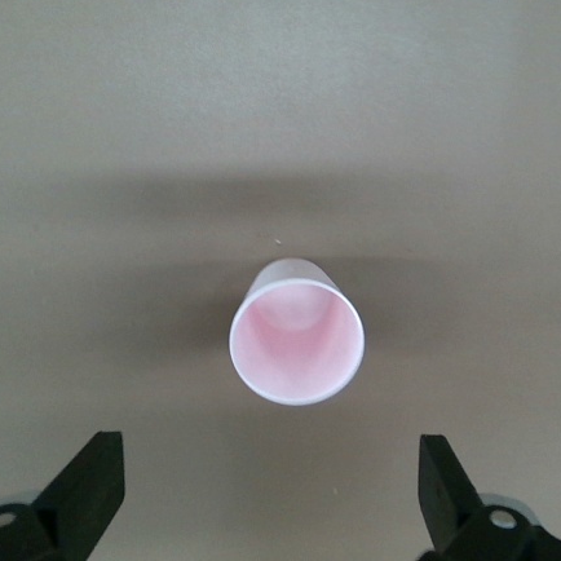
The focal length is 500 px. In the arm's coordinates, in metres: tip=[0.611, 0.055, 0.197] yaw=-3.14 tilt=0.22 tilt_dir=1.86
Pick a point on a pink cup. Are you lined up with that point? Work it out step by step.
Pink cup: at (296, 334)
Spot straight below the gripper: (272, 270)
Error right in the picture ≈ 0.016 m
Error up in the picture ≈ -0.053 m
Picture right, in the arm's axes = (cos(yaw), sin(yaw)) = (cos(-3.14), sin(-3.14)) = (-1.000, -0.002)
Picture up, in the arm's axes = (-sin(yaw), cos(yaw)) = (0.002, -1.000)
Move = error right × picture right + error up × picture up = 0.016 × (-1.000, -0.002) + (-0.053) × (0.002, -1.000) = (-0.016, 0.053) m
Goal = tip + move = (0.611, 0.055) + (-0.016, 0.053) = (0.595, 0.108) m
Distance to move = √((-0.016)² + 0.053²) = 0.055 m
Lined up (within 0.02 m)? 0.055 ≥ 0.02, so no
